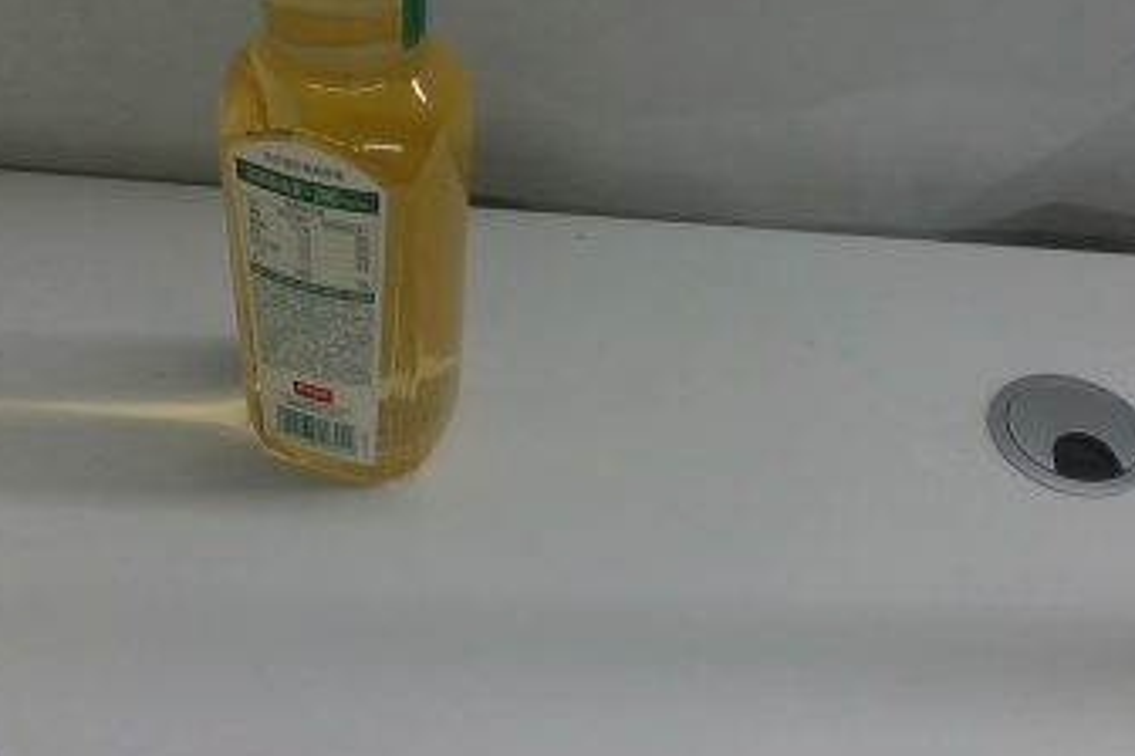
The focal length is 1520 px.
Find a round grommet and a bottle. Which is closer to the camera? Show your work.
Round grommet: pixel (1069, 430), depth ≈ 52.0 cm
Bottle: pixel (349, 92), depth ≈ 38.3 cm
Depths: 38.3 < 52.0
Closer to the camera: bottle
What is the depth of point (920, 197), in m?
0.616
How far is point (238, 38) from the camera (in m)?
0.547
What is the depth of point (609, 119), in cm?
57.7
